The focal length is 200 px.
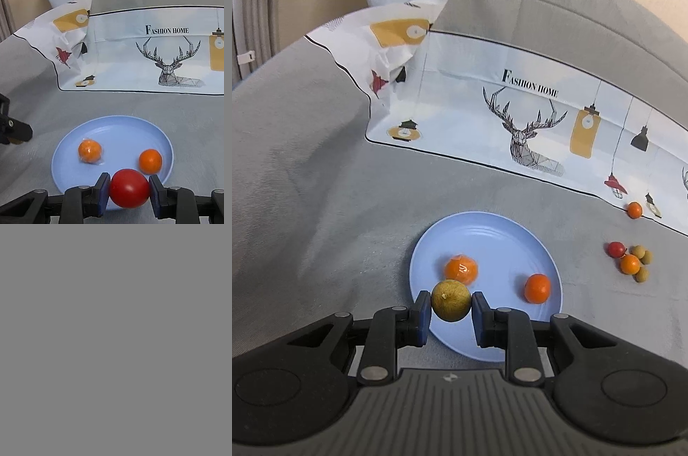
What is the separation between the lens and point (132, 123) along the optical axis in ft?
1.246

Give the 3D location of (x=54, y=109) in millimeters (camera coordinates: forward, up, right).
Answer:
(488, 7, -141)

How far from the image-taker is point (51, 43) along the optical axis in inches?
21.27

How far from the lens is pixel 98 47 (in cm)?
63.9

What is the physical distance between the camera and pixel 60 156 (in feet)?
1.108

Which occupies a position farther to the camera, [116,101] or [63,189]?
[116,101]

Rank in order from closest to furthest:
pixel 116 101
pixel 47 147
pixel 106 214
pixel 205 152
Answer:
1. pixel 106 214
2. pixel 205 152
3. pixel 47 147
4. pixel 116 101

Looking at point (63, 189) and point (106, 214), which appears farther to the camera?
point (63, 189)

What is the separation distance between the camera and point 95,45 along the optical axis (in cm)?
64.0

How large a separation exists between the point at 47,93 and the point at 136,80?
24.0cm

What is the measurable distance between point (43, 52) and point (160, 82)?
32.1 cm

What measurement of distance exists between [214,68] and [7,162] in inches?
22.51

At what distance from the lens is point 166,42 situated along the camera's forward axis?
564 millimetres

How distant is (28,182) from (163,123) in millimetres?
277

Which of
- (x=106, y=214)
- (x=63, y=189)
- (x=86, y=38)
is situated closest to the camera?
(x=106, y=214)

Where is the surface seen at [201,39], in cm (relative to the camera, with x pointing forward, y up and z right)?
(52.2, 21.6, 25.2)

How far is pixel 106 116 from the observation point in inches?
15.65

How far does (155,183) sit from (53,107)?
42.7 cm

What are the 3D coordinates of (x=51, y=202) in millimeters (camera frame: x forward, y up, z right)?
(87, -42, -29)

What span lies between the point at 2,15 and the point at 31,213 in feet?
3.527

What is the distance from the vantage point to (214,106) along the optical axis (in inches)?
16.06

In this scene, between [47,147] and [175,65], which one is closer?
[47,147]

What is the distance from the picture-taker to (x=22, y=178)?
32.2 cm
